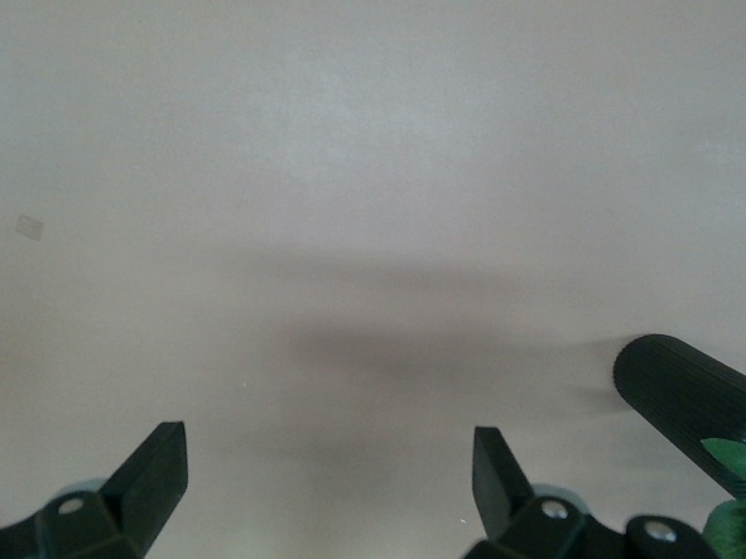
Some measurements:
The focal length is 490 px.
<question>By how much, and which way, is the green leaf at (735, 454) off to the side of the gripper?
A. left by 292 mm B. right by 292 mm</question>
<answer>B</answer>
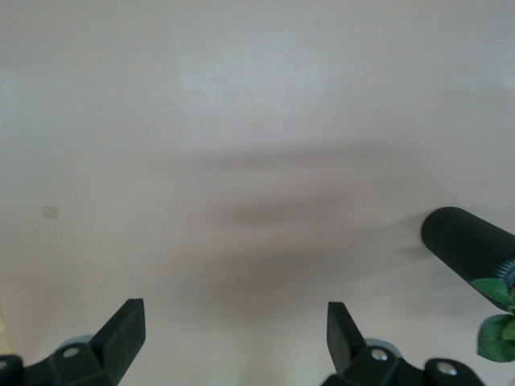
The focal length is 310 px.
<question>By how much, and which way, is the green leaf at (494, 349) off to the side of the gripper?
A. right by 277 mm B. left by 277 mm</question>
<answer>A</answer>
